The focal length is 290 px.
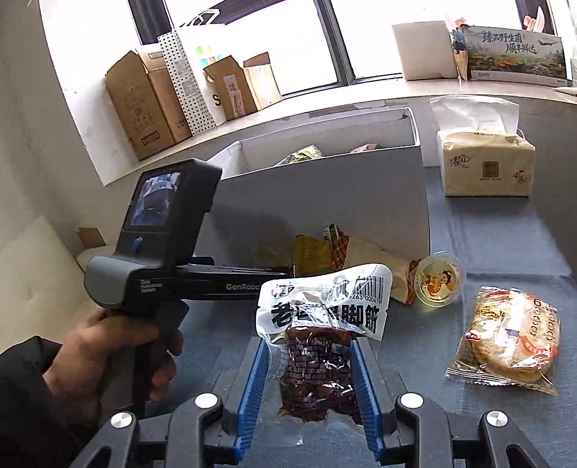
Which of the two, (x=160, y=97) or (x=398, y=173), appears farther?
(x=160, y=97)

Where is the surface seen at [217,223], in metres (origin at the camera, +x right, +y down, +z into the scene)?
(-0.081, -0.013, 0.326)

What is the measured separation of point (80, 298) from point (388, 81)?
1.52 m

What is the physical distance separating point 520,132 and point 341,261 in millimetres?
329

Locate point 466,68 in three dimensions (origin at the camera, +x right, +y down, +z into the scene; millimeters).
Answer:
(416, -424, 524)

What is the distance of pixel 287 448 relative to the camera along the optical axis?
0.16m

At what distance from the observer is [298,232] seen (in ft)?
0.98

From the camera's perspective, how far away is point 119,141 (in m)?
0.92

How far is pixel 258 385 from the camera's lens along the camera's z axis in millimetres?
87

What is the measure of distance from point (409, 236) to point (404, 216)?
0.02m

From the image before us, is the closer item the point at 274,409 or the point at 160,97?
the point at 274,409

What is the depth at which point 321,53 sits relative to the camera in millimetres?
923

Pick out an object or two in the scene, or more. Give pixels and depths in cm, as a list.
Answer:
- wrapped round cake (511,342): 14.4 cm
- tissue pack (485,163): 30.5 cm
- vacuum-sealed meat snack pack (318,346): 11.8 cm
- white box (358,191): 25.1 cm

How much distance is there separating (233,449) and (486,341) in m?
0.18

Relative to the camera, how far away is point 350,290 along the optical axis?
136mm

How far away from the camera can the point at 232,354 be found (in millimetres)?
245

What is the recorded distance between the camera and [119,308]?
151mm

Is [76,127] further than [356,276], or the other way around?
[76,127]
